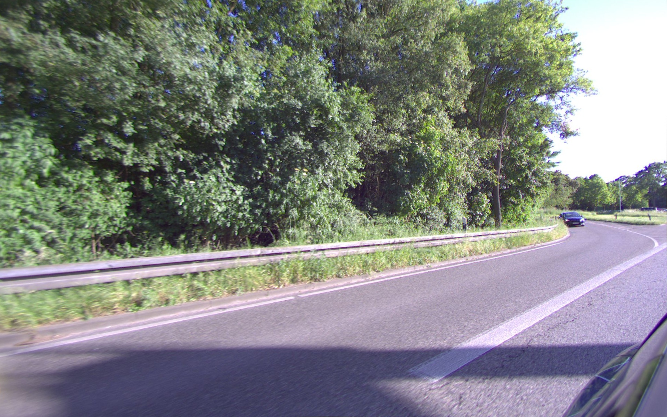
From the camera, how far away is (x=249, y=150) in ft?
30.4

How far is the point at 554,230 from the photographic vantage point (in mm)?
19120

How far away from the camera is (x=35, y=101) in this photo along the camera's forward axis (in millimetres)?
7383

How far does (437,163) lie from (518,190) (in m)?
12.9

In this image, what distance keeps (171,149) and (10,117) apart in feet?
10.6

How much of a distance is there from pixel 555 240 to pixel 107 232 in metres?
19.4

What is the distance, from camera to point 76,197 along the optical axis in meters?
7.22

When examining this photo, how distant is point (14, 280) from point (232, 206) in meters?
5.25

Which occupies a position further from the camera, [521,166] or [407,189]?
[521,166]

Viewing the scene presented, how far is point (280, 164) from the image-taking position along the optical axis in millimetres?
9858

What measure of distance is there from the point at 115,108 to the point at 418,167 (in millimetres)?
10118

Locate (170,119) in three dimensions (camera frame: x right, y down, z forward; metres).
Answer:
(-3.68, -1.91, 8.02)

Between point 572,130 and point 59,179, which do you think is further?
point 572,130

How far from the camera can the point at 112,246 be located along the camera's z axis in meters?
8.56

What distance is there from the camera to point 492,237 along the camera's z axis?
13.1 m

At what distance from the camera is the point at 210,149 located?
31.2ft

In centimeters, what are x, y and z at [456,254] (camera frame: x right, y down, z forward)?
(387, 145, 1047)

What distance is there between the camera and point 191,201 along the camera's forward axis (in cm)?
822

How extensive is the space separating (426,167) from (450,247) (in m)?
3.72

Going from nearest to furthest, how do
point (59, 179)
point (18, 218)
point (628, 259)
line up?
point (18, 218)
point (59, 179)
point (628, 259)

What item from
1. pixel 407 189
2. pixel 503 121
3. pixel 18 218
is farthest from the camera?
pixel 503 121

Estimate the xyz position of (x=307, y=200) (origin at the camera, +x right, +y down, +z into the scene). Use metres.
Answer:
(-0.61, -0.11, 9.94)
